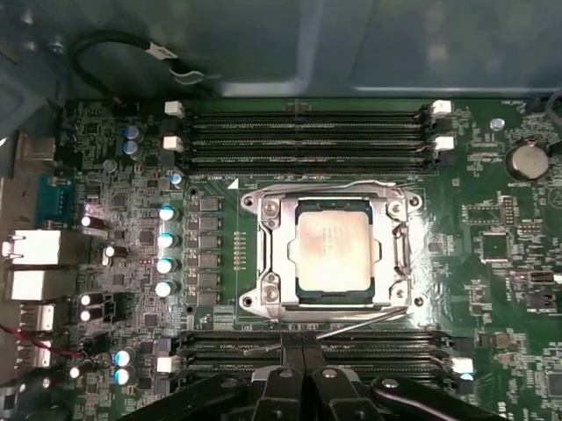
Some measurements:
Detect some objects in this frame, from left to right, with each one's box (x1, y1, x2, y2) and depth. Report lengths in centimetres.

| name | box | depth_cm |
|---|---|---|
| red wire | [0, 325, 83, 358] | 16.7 |
| green motherboard | [37, 99, 562, 421] | 19.8 |
| cylindrical capacitor | [68, 360, 97, 379] | 17.6 |
| black cable | [68, 30, 193, 104] | 18.0 |
| cylindrical capacitor | [80, 293, 104, 306] | 18.4 |
| cylindrical capacitor | [80, 308, 104, 322] | 18.0 |
| cylindrical capacitor | [81, 216, 107, 230] | 18.7 |
| cylindrical capacitor | [102, 160, 118, 174] | 20.1 |
| cylindrical capacitor | [104, 246, 128, 258] | 18.4 |
| cylindrical capacitor | [113, 367, 134, 386] | 17.9 |
| cylindrical capacitor | [114, 347, 136, 367] | 18.0 |
| cylindrical capacitor | [122, 140, 143, 161] | 19.5 |
| cylindrical capacitor | [123, 125, 143, 142] | 19.7 |
| cylindrical capacitor | [155, 281, 177, 298] | 18.5 |
| cylindrical capacitor | [156, 258, 178, 275] | 18.6 |
| cylindrical capacitor | [157, 232, 178, 248] | 18.8 |
| cylindrical capacitor | [159, 204, 180, 222] | 19.0 |
| cylindrical capacitor | [169, 172, 186, 189] | 19.3 |
| silver CPU processor | [240, 181, 422, 323] | 18.7 |

